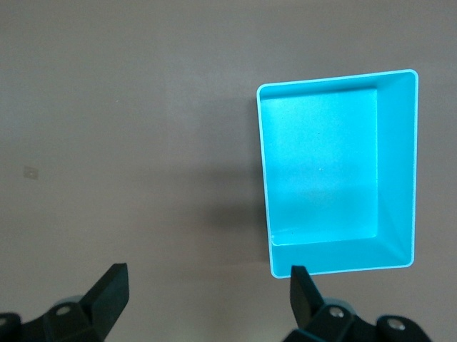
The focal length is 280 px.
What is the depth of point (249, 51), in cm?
49.7
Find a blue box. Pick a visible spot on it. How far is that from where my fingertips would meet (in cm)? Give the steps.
Where the fingertips would meet: at (212, 272), depth ≈ 16.4 cm
Blue box: at (338, 135), depth ≈ 52.0 cm
Forward = object depth - fingertip depth = 52.0 - 16.4 = 35.6 cm
Right of the fingertips ≈ 21.6 cm
Down from the fingertips ≈ -12.9 cm
Straight-line distance = √(forward² + right² + down²) = √(35.6² + 21.6² + (-12.9)²) = 43.6 cm
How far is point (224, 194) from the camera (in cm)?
54.5
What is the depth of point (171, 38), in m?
0.495
